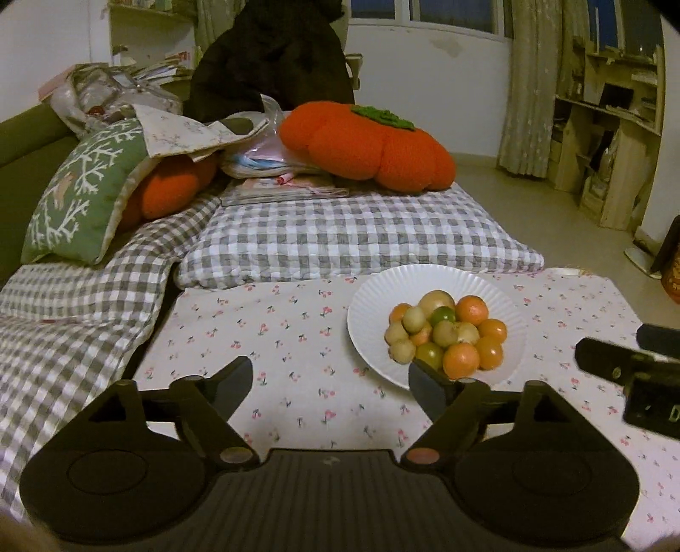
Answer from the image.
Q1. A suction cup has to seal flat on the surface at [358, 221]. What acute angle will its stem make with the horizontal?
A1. 81 degrees

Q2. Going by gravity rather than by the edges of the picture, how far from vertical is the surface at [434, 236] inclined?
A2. 57 degrees

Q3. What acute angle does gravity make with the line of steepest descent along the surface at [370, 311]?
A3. 62 degrees

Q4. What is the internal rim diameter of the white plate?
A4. 19.9 centimetres

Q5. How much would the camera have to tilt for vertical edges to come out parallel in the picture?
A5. 37 degrees

